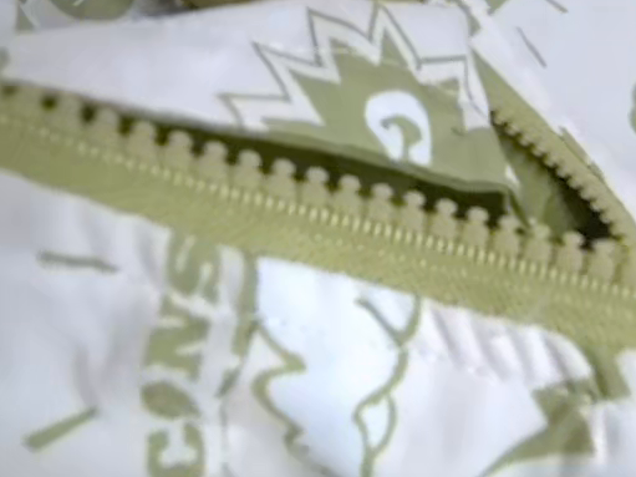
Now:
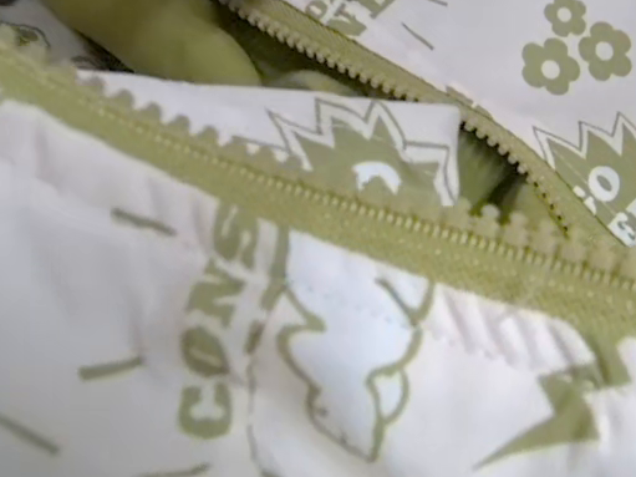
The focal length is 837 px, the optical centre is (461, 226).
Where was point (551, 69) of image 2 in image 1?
out of view
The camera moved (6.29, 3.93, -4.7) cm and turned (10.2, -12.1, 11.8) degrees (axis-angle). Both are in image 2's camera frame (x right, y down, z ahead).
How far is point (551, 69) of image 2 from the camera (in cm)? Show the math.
Same point in image 1: out of view, so can't triangulate
Estimated depth ≈ 24.4 cm
